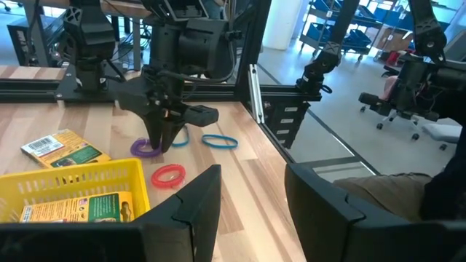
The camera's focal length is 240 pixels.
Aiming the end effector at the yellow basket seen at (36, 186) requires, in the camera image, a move down.
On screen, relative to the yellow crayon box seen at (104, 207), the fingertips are higher.
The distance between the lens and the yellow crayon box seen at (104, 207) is 29.0 centimetres.
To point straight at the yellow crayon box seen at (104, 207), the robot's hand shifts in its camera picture down.
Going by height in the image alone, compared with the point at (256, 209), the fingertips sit higher.
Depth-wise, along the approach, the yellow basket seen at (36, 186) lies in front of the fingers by 14.4 centimetres.
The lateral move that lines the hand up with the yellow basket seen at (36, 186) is 24.9 centimetres left.
